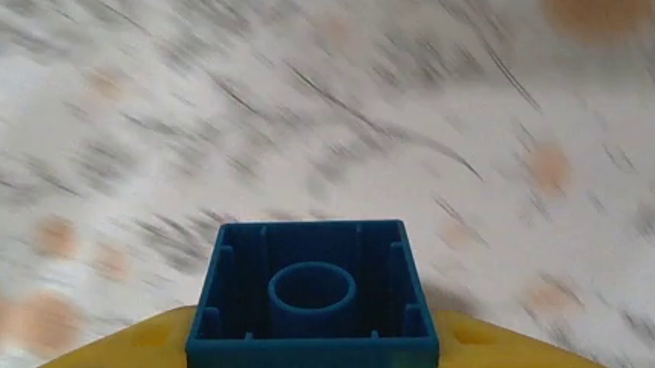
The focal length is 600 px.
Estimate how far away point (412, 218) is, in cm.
22.3
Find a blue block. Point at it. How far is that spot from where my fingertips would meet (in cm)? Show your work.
Where the fingertips would meet: at (311, 341), depth ≈ 9.3 cm
Blue block: at (310, 350), depth ≈ 7.5 cm
Ahead = object depth − fingertip depth = 7.5 − 9.3 = -1.8 cm
Right of the fingertips ≈ 0.0 cm
Down from the fingertips ≈ -0.6 cm
Distance = √(ahead² + right² + down²) = √((-1.8)² + 0.0² + (-0.6)²) = 1.9 cm
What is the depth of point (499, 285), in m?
0.217
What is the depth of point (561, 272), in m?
0.213
